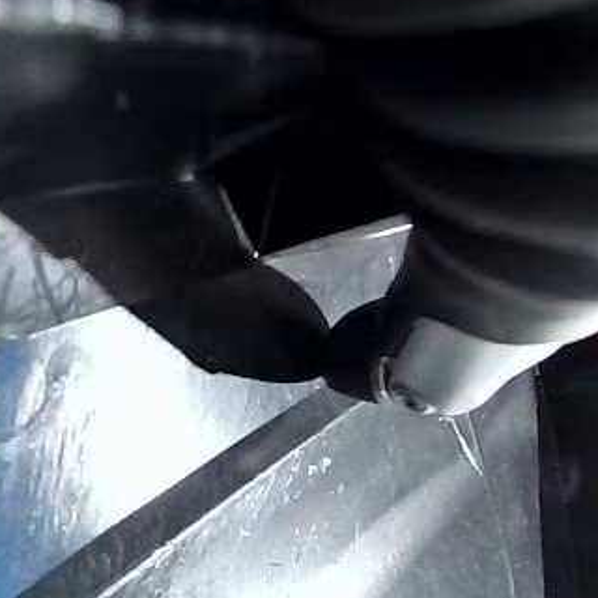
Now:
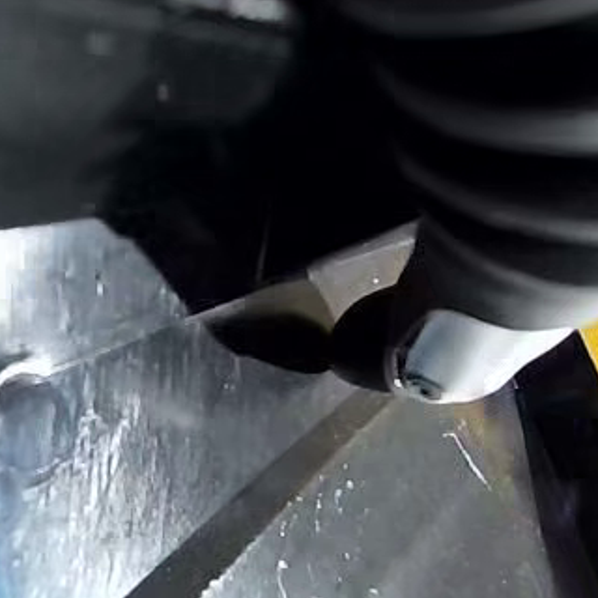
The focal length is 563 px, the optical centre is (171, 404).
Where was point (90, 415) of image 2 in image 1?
moved
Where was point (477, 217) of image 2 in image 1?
on the gripper
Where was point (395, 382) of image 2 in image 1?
on the gripper
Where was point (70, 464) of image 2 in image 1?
moved
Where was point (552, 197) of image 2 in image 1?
on the gripper
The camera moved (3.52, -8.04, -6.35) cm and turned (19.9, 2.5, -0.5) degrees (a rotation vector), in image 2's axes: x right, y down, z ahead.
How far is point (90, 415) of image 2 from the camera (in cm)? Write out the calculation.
In image 1: it moved, so can't triangulate
Depth by eye ≈ 7.2 cm
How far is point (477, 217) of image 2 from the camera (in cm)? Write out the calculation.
In image 1: it moves with the camera, so can't triangulate
Depth by eye ≈ 4.6 cm
